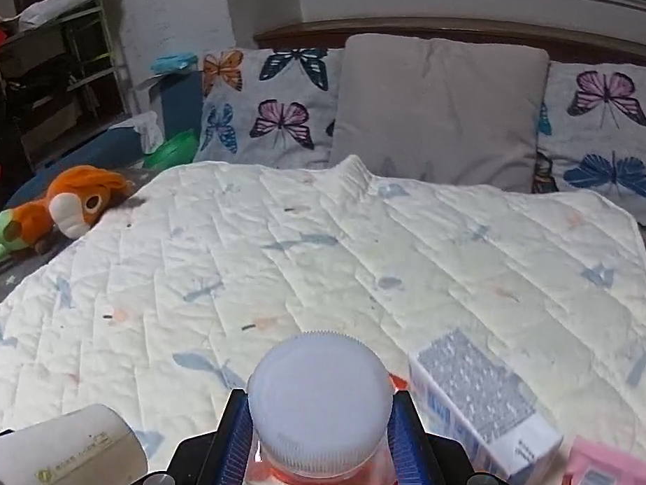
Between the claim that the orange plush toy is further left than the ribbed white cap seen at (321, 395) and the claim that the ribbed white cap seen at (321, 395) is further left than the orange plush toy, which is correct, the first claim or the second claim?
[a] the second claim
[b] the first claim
[b] the first claim

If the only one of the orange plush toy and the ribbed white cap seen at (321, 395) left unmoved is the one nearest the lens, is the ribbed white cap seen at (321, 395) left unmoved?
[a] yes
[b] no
[a] yes

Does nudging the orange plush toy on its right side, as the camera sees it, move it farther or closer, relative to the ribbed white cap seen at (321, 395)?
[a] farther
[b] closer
[a] farther

